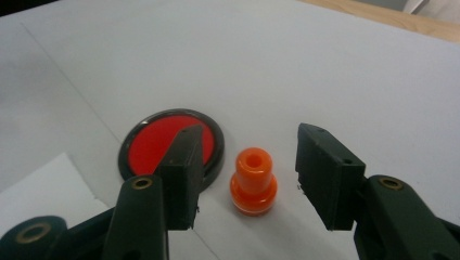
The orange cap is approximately 2.5 cm in width.
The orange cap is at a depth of 11.3 cm.
